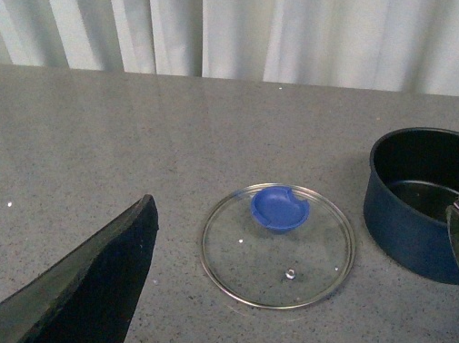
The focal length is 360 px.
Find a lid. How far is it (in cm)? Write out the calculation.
Position in the image: (279, 242)
Endpoints: (201, 245), (354, 245)
Size in pixels = 354 − 201 = 153 px
Actual size ≈ 16.6 cm
Distance from the camera = focal length × actual size / size in pixels = 360 × 16.6 / 153 = 39.1 cm
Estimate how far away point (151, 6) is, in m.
0.678
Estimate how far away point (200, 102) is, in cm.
67.7
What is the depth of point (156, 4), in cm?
66.9
